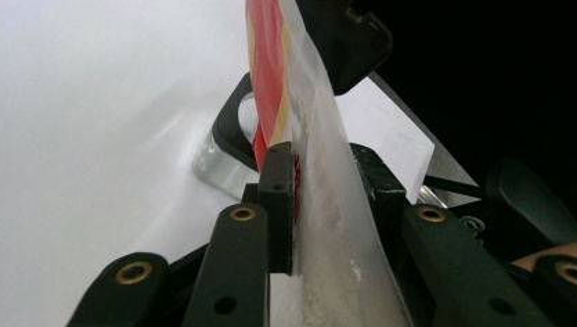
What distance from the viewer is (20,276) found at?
189 mm

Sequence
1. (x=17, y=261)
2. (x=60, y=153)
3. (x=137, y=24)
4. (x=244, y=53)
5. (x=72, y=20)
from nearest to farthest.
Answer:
(x=17, y=261) < (x=60, y=153) < (x=72, y=20) < (x=137, y=24) < (x=244, y=53)

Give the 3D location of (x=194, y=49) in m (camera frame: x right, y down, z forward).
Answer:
(-0.097, -0.118, 0.310)

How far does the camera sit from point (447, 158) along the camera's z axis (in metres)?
1.407

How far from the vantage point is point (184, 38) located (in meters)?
0.309

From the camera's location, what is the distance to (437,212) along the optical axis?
76 millimetres

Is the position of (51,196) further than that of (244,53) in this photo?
No

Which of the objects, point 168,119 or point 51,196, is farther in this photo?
point 168,119

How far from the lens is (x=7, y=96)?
21.8 centimetres

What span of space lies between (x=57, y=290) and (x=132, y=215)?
0.209 feet

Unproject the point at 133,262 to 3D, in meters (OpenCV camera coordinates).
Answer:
(-0.033, 0.021, 0.063)

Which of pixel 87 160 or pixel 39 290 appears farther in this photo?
pixel 87 160

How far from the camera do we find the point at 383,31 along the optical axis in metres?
0.190

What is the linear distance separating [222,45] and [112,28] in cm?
10.4

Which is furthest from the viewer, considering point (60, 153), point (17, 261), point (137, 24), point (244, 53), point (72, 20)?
point (244, 53)

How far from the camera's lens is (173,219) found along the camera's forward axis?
244mm

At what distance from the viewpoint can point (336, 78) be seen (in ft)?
0.745

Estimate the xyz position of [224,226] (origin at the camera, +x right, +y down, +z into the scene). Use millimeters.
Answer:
(-15, 15, 71)

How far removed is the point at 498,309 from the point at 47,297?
0.802ft

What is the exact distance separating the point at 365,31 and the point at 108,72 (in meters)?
0.217

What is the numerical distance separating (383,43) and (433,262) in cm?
17.0

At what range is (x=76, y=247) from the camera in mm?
207

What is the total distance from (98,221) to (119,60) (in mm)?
144
